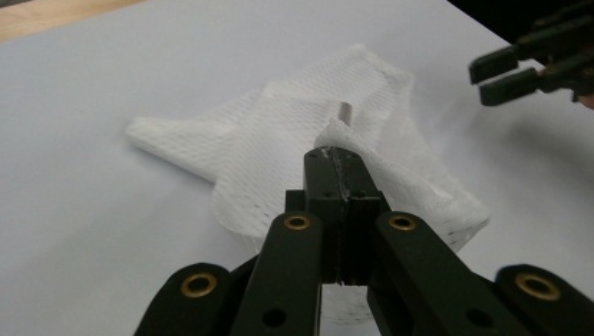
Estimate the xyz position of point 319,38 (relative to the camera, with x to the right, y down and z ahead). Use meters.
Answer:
(0.024, -0.141, 0.338)

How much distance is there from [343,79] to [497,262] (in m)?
0.209

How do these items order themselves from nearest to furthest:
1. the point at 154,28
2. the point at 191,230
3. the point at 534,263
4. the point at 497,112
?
the point at 191,230 < the point at 534,263 < the point at 154,28 < the point at 497,112

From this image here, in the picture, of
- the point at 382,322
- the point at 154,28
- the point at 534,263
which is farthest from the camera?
the point at 154,28

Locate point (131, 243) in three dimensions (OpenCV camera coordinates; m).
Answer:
(-0.102, 0.047, 0.192)

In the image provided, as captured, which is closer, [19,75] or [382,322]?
[382,322]

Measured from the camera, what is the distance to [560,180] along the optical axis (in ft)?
1.010

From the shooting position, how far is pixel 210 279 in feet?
0.202

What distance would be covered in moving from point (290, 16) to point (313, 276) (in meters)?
0.343

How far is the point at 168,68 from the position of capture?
269 mm

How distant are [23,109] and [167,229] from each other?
0.138 m

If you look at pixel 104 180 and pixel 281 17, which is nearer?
pixel 104 180

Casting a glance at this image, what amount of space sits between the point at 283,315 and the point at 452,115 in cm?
32.6

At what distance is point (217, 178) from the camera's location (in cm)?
22.4

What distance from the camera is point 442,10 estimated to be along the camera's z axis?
1.395 feet

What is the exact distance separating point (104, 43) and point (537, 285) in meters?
0.325

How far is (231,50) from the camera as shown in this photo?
297mm

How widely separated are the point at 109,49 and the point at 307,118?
179 mm

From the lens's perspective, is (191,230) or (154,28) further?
(154,28)

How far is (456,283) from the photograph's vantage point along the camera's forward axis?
0.186 feet

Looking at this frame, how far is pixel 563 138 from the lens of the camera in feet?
1.122

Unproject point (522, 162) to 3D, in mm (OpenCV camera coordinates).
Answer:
(227, -5, 309)

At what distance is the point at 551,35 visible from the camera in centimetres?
26.6
